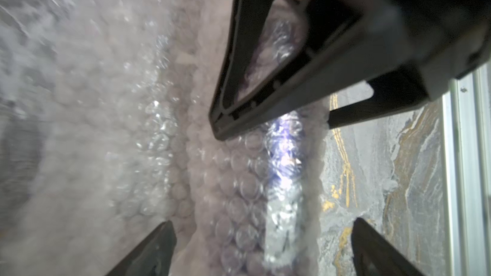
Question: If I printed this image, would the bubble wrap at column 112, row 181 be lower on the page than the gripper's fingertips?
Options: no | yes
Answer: no

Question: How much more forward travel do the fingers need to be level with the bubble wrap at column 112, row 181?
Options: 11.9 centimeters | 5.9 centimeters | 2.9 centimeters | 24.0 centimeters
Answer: 2.9 centimeters

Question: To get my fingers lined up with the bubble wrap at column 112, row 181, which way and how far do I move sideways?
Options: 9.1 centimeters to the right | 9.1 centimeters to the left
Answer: 9.1 centimeters to the left

